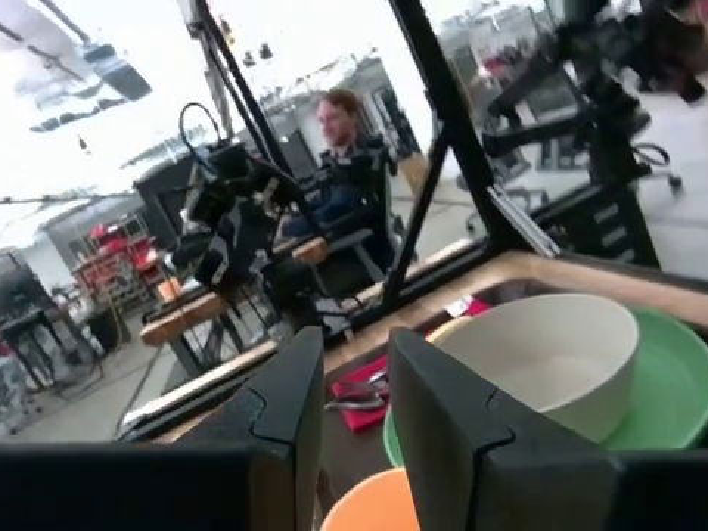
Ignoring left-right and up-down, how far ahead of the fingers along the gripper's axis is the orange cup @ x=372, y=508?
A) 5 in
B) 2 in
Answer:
A) 5 in
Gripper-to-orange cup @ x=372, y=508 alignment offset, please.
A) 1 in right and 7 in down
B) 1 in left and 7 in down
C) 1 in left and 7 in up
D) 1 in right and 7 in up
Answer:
A) 1 in right and 7 in down
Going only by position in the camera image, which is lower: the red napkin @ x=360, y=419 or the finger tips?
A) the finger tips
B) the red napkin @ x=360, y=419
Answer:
B) the red napkin @ x=360, y=419
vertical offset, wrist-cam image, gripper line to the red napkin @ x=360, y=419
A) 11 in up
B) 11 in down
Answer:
B) 11 in down
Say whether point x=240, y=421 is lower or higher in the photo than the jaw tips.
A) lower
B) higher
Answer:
A) lower
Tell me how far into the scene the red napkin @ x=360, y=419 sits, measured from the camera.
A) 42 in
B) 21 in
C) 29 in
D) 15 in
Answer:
B) 21 in
